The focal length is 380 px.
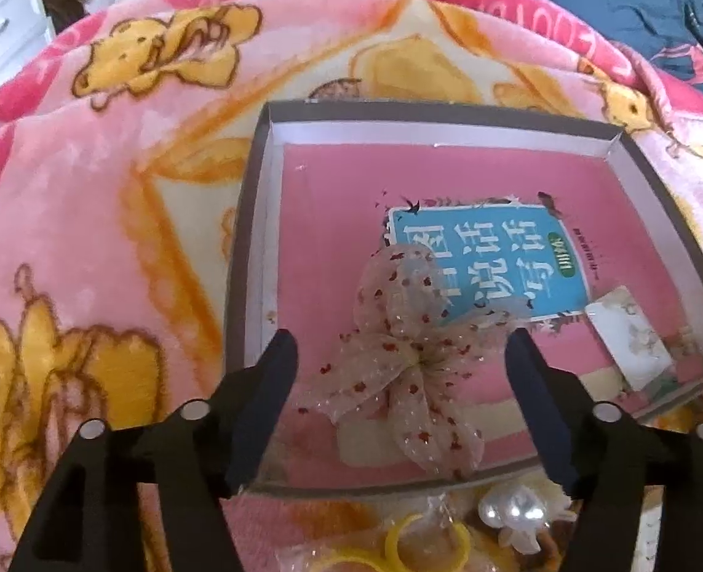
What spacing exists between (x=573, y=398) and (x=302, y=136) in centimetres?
23.7

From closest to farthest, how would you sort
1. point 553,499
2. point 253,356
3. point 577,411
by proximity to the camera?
point 577,411, point 553,499, point 253,356

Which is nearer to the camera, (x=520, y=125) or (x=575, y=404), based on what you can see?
(x=575, y=404)

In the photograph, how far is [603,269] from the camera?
0.713ft

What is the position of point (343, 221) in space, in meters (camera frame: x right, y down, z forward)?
(-0.005, -0.039, 0.228)

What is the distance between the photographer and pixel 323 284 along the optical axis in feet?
0.682

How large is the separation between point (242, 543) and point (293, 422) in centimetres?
6.7

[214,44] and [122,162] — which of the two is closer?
[122,162]

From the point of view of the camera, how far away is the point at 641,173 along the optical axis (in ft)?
0.785

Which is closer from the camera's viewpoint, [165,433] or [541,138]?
[165,433]

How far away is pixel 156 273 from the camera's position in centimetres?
20.3

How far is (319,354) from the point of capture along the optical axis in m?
0.189

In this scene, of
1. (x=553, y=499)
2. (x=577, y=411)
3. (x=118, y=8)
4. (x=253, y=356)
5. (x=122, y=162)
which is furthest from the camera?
(x=118, y=8)

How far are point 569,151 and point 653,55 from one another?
377 mm

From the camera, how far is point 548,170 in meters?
0.263

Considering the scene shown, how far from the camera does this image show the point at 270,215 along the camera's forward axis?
8.90 inches

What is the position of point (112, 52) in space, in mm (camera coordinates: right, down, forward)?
(-273, -238, 293)

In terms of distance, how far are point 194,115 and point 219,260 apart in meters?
0.147

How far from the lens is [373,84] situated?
0.997 ft

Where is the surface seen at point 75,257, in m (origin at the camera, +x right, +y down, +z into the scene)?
(-0.184, -0.012, 0.203)

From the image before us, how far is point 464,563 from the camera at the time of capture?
0.420 ft

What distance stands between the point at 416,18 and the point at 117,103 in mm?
335

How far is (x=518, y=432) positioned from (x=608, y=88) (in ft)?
1.269
